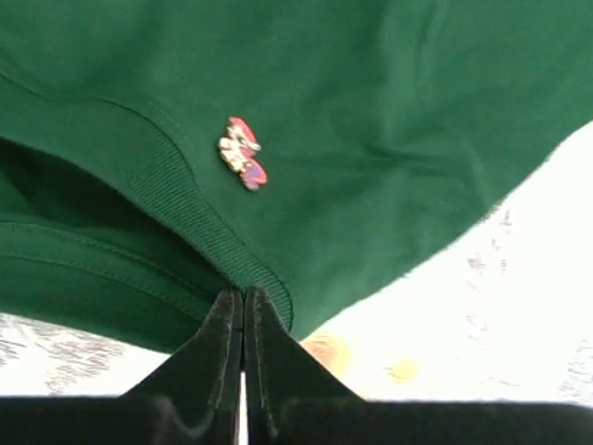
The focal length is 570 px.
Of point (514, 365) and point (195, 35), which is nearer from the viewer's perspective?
point (195, 35)

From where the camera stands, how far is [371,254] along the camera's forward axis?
0.853ft

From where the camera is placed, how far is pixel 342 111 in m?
0.244

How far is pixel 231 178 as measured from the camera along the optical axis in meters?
0.224

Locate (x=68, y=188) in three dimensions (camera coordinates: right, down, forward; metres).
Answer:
(-0.083, -0.012, 0.200)

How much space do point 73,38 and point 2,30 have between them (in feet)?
0.078

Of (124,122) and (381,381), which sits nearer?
(124,122)

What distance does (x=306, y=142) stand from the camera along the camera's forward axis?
24.3cm

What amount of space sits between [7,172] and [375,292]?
0.581 ft

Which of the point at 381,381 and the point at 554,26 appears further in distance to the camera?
the point at 381,381

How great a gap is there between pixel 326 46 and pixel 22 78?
0.389 ft

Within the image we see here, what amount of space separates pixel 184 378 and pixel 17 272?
0.430 ft

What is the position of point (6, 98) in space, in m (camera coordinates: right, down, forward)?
(-0.095, -0.041, 0.177)

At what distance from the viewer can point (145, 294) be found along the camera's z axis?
7.63 inches

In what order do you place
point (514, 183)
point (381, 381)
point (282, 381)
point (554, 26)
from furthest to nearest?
point (381, 381), point (514, 183), point (554, 26), point (282, 381)

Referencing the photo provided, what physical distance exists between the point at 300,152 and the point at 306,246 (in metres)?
0.040

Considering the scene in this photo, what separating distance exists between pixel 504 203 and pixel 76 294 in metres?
0.217

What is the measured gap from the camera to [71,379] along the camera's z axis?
9.85 inches

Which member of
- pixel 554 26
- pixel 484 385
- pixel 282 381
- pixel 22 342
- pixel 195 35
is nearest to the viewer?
pixel 282 381

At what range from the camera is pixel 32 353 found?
24.0cm

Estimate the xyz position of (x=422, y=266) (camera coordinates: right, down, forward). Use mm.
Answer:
(64, 23, 296)

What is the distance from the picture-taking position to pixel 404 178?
0.261 m

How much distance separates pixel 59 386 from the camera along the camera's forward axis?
25.0 centimetres
